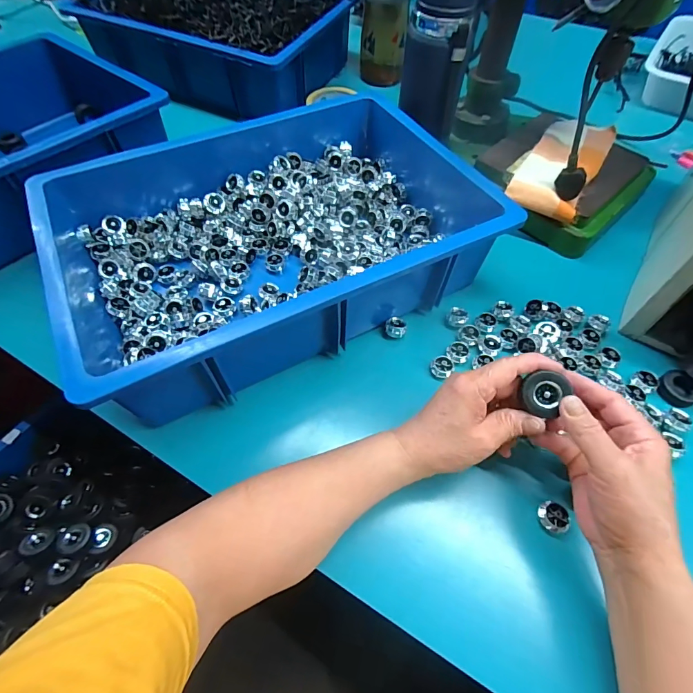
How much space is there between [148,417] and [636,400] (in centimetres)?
47.6

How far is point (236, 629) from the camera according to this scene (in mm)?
457

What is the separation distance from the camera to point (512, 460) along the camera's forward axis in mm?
372

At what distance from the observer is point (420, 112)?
530 millimetres

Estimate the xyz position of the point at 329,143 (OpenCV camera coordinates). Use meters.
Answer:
(-0.025, -0.299, 0.568)

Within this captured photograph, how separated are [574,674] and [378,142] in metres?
0.626

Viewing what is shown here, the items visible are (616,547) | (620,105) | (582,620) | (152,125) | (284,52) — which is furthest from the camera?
(620,105)

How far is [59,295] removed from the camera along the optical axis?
0.336 meters

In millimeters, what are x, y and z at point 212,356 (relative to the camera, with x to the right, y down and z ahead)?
(-107, 8, 309)

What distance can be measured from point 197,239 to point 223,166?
0.118 meters

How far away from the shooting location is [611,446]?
10.48 inches

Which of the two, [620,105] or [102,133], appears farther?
[620,105]

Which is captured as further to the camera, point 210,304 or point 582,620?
point 210,304

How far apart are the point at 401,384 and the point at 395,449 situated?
6.24 inches

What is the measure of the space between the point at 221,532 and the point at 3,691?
0.119 m

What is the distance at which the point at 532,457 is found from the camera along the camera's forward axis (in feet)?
1.223

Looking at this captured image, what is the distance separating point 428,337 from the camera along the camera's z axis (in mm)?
458

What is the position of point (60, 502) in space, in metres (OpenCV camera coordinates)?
(-0.377, 0.205, 0.509)

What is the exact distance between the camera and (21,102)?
102.1cm

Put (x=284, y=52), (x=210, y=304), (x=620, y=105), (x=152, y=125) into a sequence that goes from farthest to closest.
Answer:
1. (x=620, y=105)
2. (x=284, y=52)
3. (x=152, y=125)
4. (x=210, y=304)

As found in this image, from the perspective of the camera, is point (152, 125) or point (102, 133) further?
point (152, 125)

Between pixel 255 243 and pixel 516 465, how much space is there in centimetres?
39.4

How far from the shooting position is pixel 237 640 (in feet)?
1.487
